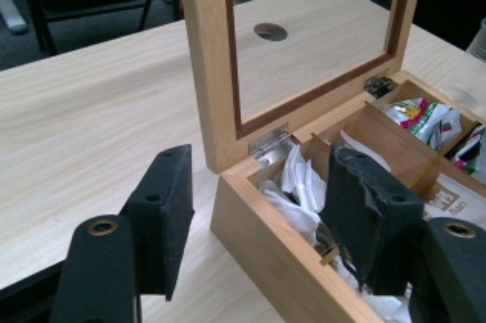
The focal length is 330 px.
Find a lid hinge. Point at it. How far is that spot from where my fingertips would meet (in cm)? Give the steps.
Where the fingertips would meet: at (261, 178), depth ≈ 11.4 cm
Lid hinge: at (270, 147), depth ≈ 23.2 cm
Forward = object depth - fingertip depth = 23.2 - 11.4 = 11.8 cm
Right of the fingertips ≈ 1.6 cm
Down from the fingertips ≈ -1.3 cm
Straight-line distance = √(forward² + right² + down²) = √(11.8² + 1.6² + (-1.3)²) = 12.0 cm
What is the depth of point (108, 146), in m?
0.307
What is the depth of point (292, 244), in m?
0.186
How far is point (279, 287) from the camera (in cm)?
21.3
